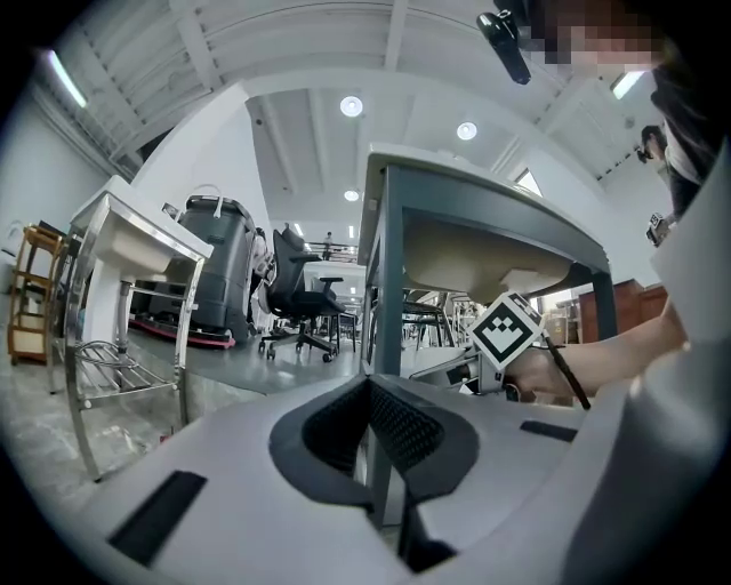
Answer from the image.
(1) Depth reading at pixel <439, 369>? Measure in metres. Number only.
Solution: 0.223
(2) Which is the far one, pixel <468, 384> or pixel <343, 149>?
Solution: pixel <343, 149>
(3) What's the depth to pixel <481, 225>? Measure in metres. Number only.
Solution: 0.190
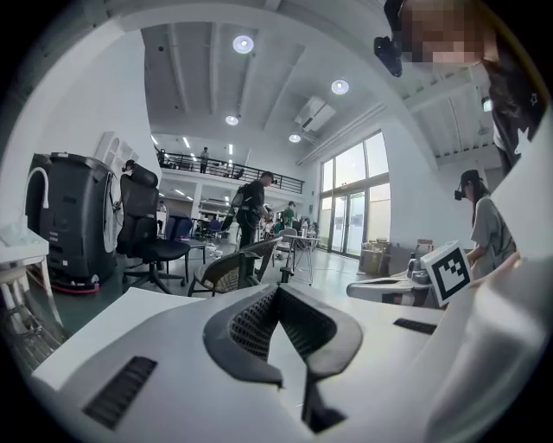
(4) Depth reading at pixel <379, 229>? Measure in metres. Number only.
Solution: 3.168
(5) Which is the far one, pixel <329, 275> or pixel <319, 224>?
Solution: pixel <319, 224>
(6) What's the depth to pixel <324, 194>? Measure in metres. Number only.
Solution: 5.637
